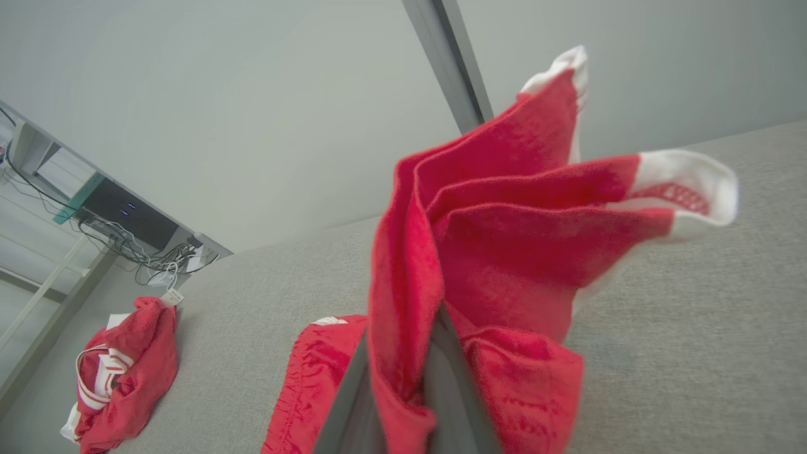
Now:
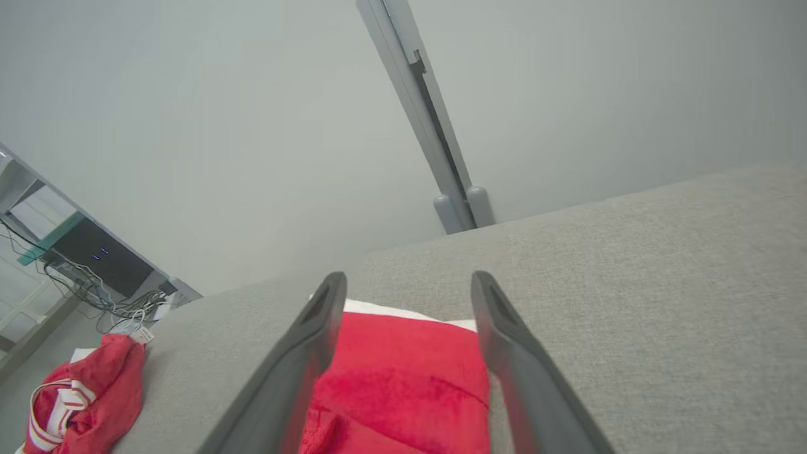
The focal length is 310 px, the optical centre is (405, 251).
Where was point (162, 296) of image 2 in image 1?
[192, 249]
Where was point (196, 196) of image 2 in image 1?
[207, 152]
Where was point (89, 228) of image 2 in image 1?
[111, 187]
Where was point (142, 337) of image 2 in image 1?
[172, 298]
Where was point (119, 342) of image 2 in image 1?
[149, 308]
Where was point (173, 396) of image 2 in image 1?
[205, 359]
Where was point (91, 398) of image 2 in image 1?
[129, 363]
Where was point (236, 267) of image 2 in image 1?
[256, 222]
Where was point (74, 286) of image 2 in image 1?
[109, 241]
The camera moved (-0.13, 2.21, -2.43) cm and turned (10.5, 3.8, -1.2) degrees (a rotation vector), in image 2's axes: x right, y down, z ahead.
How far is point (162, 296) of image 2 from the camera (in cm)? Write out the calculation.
Match in image 1: (192, 249)
Lens distortion: small
Without the rotation = (192, 249) rotated by (-10.5, -3.8, 1.2) degrees = (156, 303)
Disparity in y = 303 − 296 = 7 px, too small to triangulate
Depth by eye ≈ 144.9 cm
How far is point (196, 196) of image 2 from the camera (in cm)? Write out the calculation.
Match in image 1: (207, 152)
Lens distortion: small
Without the rotation = (207, 152) rotated by (-10.5, -3.8, 1.2) degrees = (188, 205)
Disparity in y = 205 − 196 = 9 px, too small to triangulate
Depth by eye ≈ 75.3 cm
